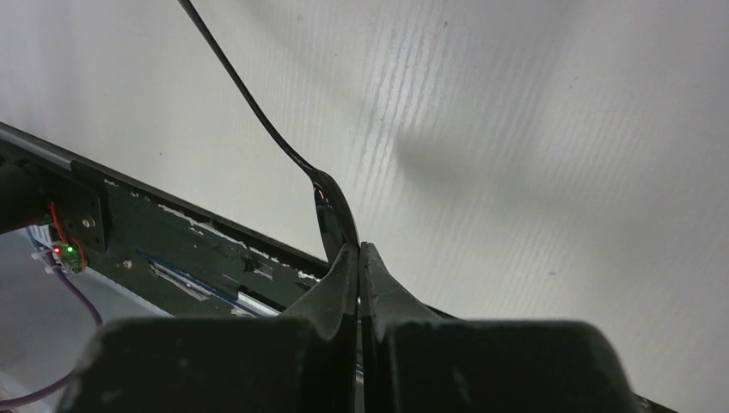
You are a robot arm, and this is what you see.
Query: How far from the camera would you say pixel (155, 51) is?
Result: 26.6 centimeters
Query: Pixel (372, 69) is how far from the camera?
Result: 20.6 centimeters
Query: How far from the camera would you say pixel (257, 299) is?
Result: 30.7 centimeters
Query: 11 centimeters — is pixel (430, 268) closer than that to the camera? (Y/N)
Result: N
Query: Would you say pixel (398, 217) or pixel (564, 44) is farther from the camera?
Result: pixel (398, 217)
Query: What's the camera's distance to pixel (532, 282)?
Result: 20.7 centimeters
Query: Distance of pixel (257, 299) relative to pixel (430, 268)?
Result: 15.5 centimeters
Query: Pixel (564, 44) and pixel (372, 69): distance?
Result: 9.4 centimeters
